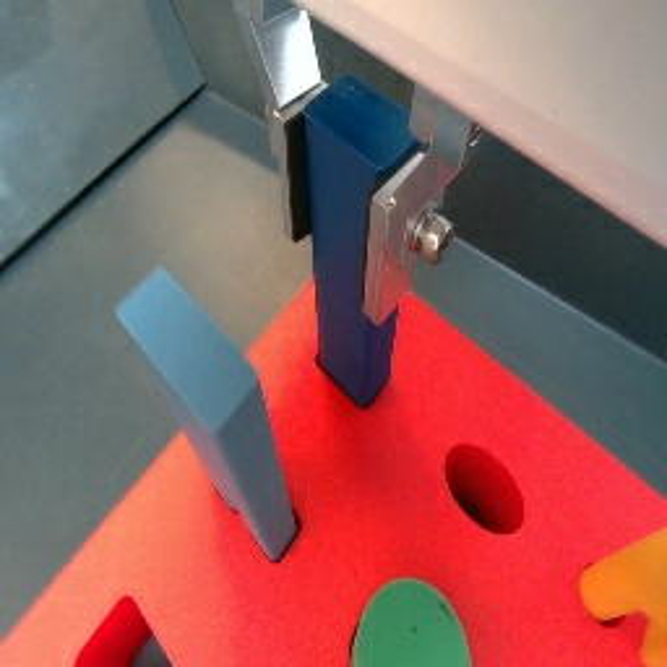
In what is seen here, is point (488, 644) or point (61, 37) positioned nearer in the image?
point (488, 644)

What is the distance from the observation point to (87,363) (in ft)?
0.91

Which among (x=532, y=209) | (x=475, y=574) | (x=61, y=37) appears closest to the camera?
(x=475, y=574)

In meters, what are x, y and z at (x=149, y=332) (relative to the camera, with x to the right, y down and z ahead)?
(-0.044, 0.000, 0.101)

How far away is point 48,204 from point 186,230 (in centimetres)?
11.9

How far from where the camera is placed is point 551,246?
273 mm

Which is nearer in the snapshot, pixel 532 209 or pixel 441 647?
pixel 441 647

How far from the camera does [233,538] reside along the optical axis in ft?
0.58

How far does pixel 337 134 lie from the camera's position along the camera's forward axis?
0.402ft

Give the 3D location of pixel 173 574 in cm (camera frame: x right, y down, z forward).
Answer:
(-6.5, 7.7, 17.2)

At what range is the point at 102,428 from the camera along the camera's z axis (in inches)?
10.09

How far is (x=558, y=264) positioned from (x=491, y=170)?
67 millimetres

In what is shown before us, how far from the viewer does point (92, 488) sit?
0.24 metres

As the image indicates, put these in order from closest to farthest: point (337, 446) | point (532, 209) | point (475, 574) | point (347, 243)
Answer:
point (347, 243) < point (475, 574) < point (337, 446) < point (532, 209)

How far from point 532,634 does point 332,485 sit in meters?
0.09

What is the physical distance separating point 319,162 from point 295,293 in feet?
0.54

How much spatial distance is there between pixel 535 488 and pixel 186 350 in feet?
0.53

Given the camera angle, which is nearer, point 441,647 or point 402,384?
point 441,647

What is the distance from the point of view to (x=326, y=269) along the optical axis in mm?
166

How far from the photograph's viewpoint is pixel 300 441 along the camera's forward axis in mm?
196

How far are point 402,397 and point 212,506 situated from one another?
0.323 feet

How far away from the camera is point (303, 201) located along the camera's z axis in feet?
0.50

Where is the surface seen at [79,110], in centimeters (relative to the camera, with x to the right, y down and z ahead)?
(-21.3, -14.5, 34.8)
